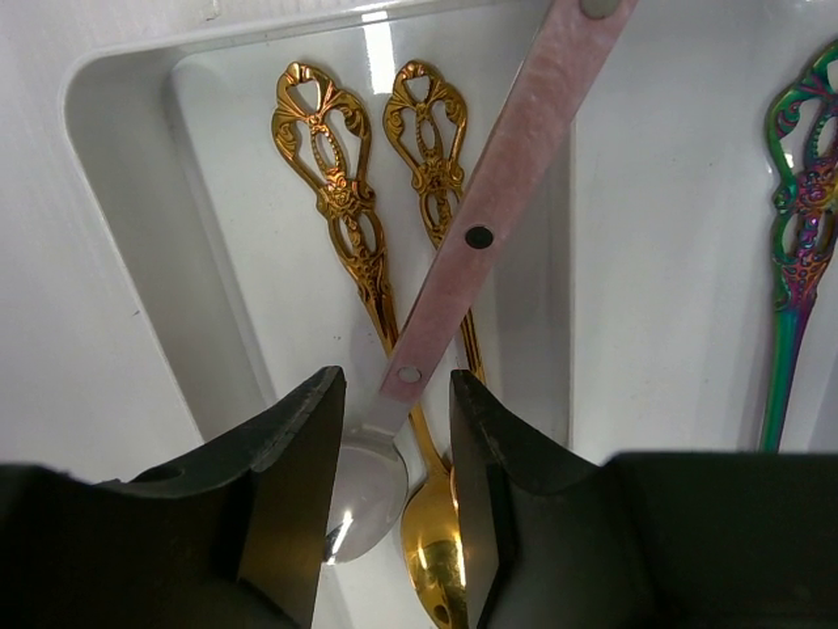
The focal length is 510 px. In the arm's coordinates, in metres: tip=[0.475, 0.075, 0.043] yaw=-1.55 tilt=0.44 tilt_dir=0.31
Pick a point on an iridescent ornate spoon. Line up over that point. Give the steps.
Iridescent ornate spoon: pixel (801, 223)
Spot straight below the gripper: (395, 380)
Gap right in the picture ~ 0.103 m
Gap up in the picture ~ 0.048 m
Picture right, in the arm's axes = (cos(yaw), sin(yaw)) = (cos(-1.55), sin(-1.55)) = (0.021, -1.000)
Picture up, in the arm's axes = (-sin(yaw), cos(yaw)) = (1.000, 0.021)
Move = gap right * picture right + gap up * picture up = 0.103 * (0.021, -1.000) + 0.048 * (1.000, 0.021) = (0.050, -0.102) m
Goal = tip + move = (0.475, 0.075) + (0.050, -0.102) = (0.525, -0.027) m
Length of the move = sqrt(0.050**2 + (-0.102)**2) = 0.114 m
Already lined up (within 0.02 m)? 0.114 >= 0.02, so no
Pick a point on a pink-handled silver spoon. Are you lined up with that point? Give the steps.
Pink-handled silver spoon: pixel (511, 157)
Spot straight below the gripper: (395, 380)
Gap right in the picture ~ 0.027 m
Gap up in the picture ~ 0.067 m
Picture right, in the arm's axes = (cos(yaw), sin(yaw)) = (cos(-1.55), sin(-1.55)) = (0.021, -1.000)
Picture up, in the arm's axes = (-sin(yaw), cos(yaw)) = (1.000, 0.021)
Move = gap right * picture right + gap up * picture up = 0.027 * (0.021, -1.000) + 0.067 * (1.000, 0.021) = (0.068, -0.026) m
Goal = tip + move = (0.475, 0.075) + (0.068, -0.026) = (0.543, 0.049) m
Length of the move = sqrt(0.068**2 + (-0.026)**2) = 0.073 m
Lined up (within 0.02 m)? 0.073 >= 0.02, so no
